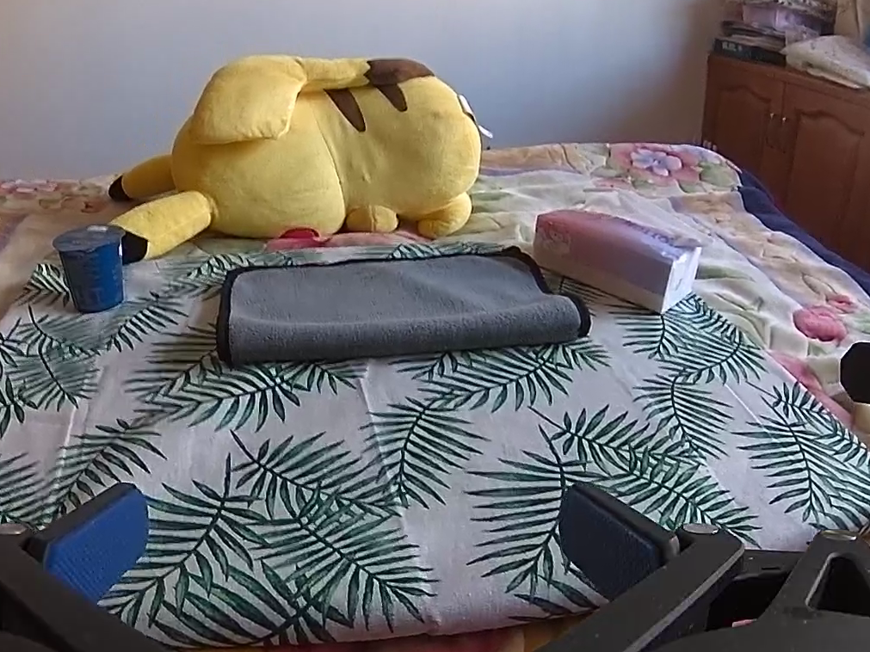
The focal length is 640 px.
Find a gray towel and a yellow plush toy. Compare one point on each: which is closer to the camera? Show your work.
Gray towel: at (396, 309), depth ~ 51.8 cm
Yellow plush toy: at (327, 150), depth ~ 72.4 cm
Comparison: 51.8 < 72.4
Closer to the camera: gray towel
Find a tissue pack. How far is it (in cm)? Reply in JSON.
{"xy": [620, 257], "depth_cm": 55.4}
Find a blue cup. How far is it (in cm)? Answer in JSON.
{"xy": [90, 270], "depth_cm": 51.5}
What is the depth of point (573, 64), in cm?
165.5
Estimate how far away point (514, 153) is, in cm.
102.7
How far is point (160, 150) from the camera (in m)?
1.658
